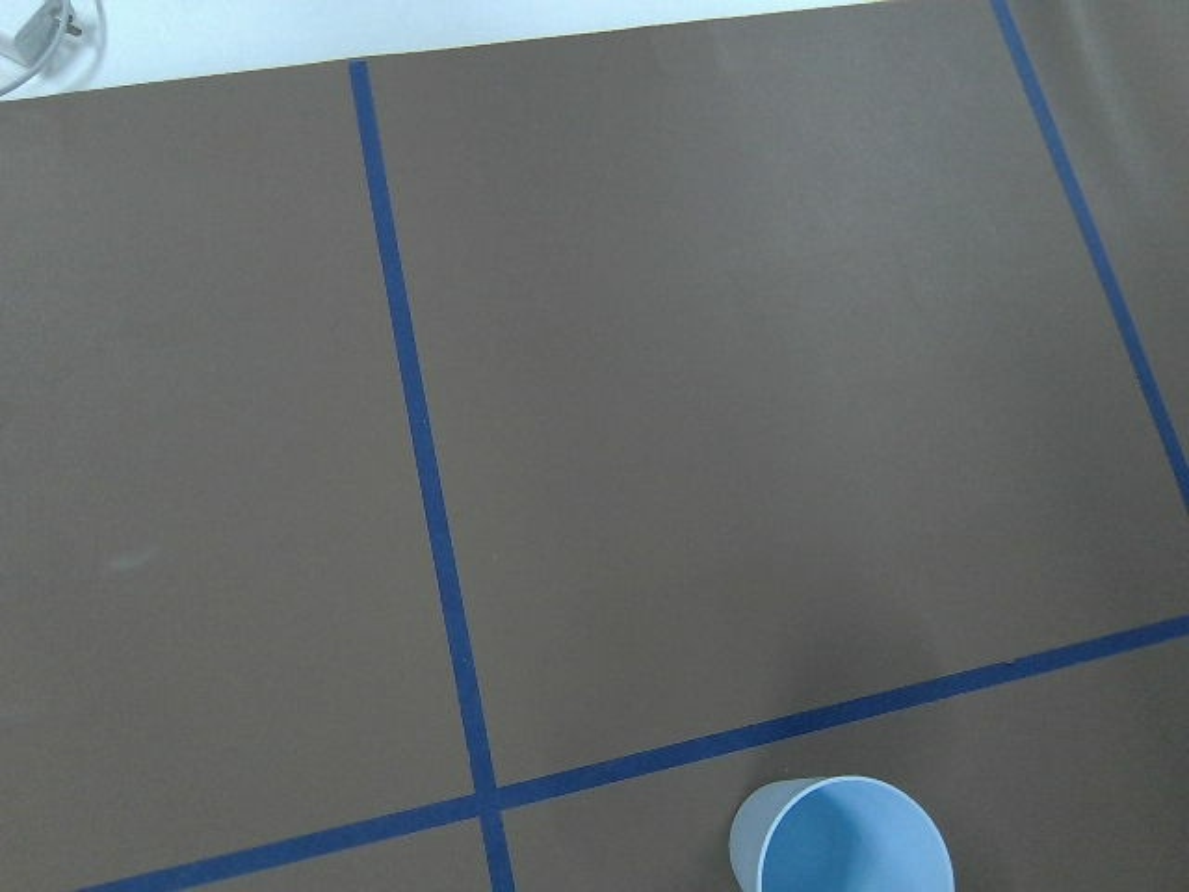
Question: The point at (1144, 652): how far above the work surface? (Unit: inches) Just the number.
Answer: 0.0

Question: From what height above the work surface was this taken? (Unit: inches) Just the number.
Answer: 16.9

